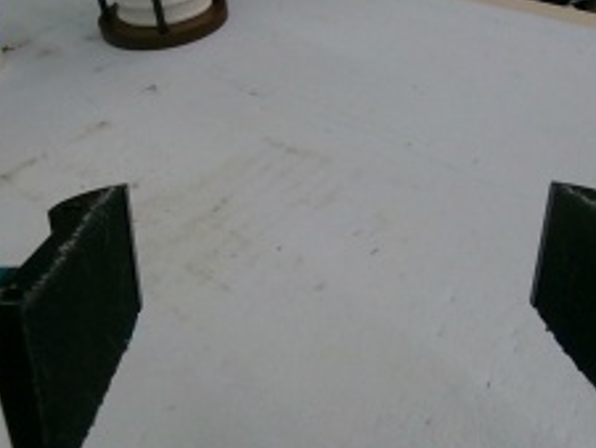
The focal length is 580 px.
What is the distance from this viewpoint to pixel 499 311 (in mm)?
233

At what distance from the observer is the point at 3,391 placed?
0.234ft

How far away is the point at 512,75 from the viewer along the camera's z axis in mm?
377

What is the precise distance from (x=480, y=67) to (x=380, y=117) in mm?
91

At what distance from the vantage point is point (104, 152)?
347 mm

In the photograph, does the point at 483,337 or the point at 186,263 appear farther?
the point at 186,263

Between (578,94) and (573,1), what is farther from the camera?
(573,1)

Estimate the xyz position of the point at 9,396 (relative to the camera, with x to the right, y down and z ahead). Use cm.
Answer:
(-3.7, 2.2, 7.1)

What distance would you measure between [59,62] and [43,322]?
0.43 m

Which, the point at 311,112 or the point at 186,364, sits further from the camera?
the point at 311,112

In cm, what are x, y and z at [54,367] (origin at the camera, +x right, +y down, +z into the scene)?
(-3.2, 1.9, 7.5)

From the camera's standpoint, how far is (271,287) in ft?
0.83

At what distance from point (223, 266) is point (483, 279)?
11.5cm

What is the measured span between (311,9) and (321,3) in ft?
0.04

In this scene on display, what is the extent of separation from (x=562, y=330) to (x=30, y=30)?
52.3cm

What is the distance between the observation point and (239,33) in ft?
1.52

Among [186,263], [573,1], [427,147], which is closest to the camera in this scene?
[186,263]

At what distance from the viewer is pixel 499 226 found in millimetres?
270

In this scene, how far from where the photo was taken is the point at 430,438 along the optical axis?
0.19m

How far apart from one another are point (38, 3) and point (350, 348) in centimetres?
49.8

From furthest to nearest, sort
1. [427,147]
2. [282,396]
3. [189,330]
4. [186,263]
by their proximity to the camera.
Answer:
[427,147] → [186,263] → [189,330] → [282,396]

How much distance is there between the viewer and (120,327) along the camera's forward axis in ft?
0.33

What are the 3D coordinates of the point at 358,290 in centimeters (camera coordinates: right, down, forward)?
(2.6, 2.9, 24.8)
